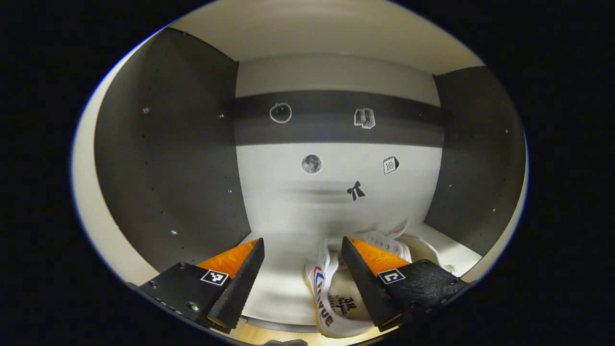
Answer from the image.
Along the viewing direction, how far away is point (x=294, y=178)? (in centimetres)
30.9 cm
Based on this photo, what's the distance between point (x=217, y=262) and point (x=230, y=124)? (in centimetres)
26.8 cm
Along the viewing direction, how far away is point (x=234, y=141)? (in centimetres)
28.0 cm
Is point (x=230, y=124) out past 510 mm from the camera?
No
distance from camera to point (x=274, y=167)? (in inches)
11.9 in
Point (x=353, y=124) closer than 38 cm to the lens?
Yes
